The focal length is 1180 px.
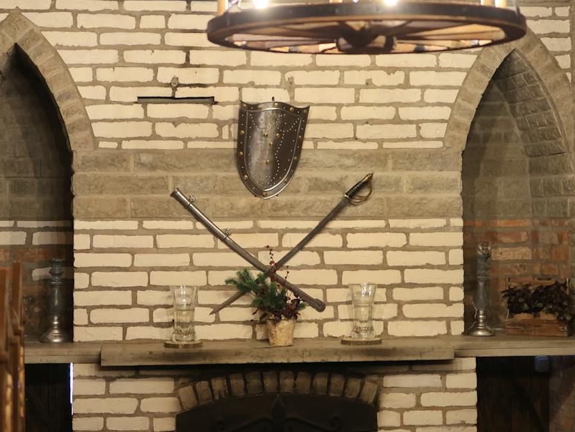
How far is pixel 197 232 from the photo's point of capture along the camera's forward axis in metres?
5.30

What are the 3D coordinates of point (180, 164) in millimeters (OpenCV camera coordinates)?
(-482, -234, 5284)

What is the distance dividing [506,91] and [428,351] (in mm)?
1409

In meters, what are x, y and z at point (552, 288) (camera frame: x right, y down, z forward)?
(1.22, 0.33, 5.50)

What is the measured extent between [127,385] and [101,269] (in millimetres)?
519

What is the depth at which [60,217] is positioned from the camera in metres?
5.65

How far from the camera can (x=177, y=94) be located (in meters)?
5.29

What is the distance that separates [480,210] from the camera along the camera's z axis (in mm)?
5894

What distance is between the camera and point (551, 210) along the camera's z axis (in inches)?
226

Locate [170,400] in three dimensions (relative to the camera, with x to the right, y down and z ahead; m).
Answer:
(-0.52, 0.80, 5.24)

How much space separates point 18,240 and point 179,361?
1111mm

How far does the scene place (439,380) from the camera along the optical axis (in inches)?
214

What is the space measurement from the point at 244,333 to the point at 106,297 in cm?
64

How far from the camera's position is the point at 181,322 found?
5.17 m

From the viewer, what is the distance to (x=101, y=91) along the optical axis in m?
5.25

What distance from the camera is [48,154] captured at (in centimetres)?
565

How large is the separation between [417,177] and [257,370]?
1.14 metres

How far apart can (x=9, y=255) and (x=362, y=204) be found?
1.70 m
